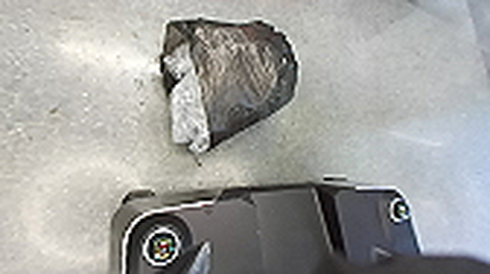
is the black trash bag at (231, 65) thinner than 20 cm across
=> no
